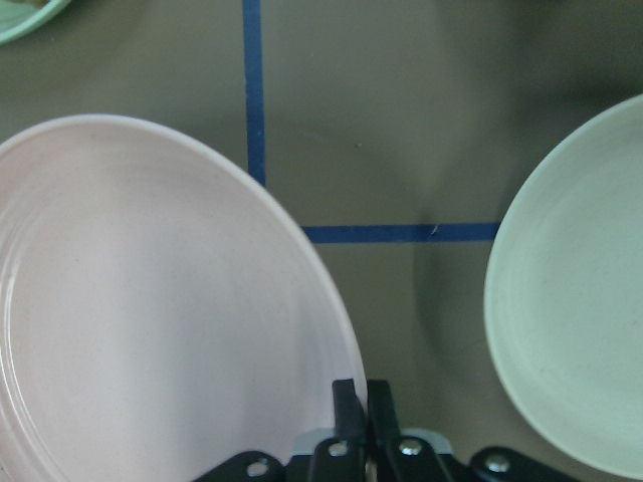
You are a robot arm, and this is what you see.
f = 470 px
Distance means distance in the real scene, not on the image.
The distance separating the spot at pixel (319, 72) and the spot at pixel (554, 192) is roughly 13.9 cm.
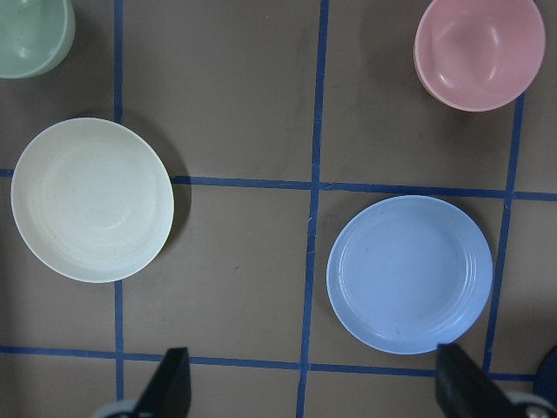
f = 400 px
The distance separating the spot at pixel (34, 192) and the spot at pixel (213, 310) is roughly 26.4 cm.
